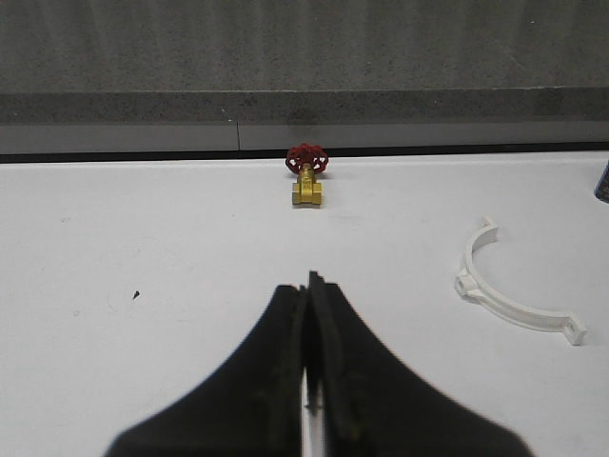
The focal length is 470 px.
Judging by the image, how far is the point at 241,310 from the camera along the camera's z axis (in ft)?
1.388

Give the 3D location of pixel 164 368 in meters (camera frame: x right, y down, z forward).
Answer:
(-0.113, 0.129, 0.376)

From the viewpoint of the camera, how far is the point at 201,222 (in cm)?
52.1

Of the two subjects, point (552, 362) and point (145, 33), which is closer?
point (552, 362)

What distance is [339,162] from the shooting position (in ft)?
2.025

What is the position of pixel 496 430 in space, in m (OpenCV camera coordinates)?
(0.025, 0.029, 0.061)

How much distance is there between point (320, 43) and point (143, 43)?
0.838 feet

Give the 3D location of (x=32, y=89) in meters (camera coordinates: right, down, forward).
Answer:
(-0.322, -0.139, 0.556)

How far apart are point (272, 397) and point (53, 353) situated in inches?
15.24

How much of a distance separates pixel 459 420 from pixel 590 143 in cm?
68.5

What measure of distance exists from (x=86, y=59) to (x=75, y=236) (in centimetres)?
26.6

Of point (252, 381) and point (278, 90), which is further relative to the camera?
point (278, 90)

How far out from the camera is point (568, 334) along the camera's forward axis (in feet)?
1.314

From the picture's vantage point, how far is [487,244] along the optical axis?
0.494 meters

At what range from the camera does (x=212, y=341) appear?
1.303 ft

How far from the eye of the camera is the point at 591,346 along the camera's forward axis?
394 millimetres

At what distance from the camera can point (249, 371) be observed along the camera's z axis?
3.09 inches

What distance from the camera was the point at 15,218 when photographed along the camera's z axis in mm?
524

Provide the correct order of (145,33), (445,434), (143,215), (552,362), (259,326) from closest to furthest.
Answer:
(445,434) < (259,326) < (552,362) < (143,215) < (145,33)

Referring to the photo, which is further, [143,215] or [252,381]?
[143,215]

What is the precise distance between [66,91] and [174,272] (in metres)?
0.269

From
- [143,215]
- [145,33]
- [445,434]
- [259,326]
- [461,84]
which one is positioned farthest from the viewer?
[145,33]

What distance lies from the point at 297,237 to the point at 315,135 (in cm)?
17.2
